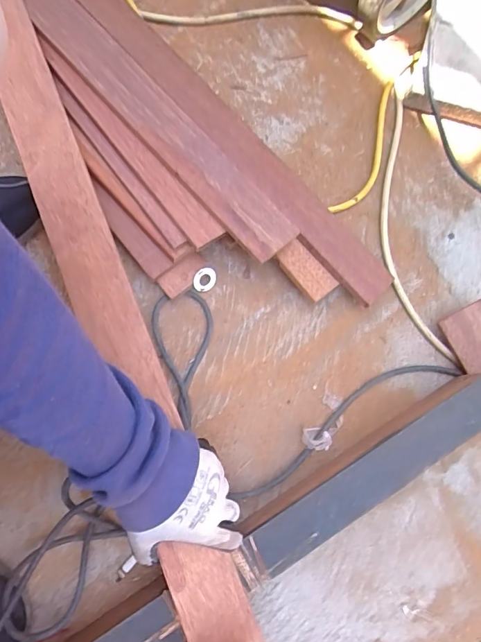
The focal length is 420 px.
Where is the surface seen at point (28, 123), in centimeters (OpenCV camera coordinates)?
(-24.5, -22.8, 48.1)

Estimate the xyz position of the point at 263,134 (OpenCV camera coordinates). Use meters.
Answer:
(0.032, -0.262, 0.584)

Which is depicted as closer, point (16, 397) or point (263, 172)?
point (16, 397)

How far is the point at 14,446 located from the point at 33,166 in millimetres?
322

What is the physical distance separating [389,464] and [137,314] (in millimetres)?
307

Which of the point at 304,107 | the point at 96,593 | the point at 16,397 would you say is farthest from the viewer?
the point at 304,107

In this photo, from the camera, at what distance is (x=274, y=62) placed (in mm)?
607

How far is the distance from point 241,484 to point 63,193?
392 millimetres

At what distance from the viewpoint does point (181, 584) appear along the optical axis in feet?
1.305

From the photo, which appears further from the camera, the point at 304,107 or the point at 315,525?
the point at 304,107

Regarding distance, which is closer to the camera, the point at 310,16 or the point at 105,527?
the point at 105,527

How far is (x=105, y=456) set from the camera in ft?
1.027

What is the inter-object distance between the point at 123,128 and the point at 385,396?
0.458 meters

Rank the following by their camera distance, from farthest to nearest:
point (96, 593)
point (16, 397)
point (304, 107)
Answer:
1. point (304, 107)
2. point (96, 593)
3. point (16, 397)

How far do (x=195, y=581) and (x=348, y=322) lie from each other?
0.335 metres

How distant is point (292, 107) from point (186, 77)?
153 millimetres

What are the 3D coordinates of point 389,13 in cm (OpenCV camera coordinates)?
(21.1, -43.5, 59.0)

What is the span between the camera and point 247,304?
1.761ft

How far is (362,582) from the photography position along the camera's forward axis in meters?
0.474

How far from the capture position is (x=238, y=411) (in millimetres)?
507

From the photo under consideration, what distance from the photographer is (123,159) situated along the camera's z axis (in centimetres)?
50.6

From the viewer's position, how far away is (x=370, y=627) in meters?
0.465

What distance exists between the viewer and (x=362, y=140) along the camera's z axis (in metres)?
0.586
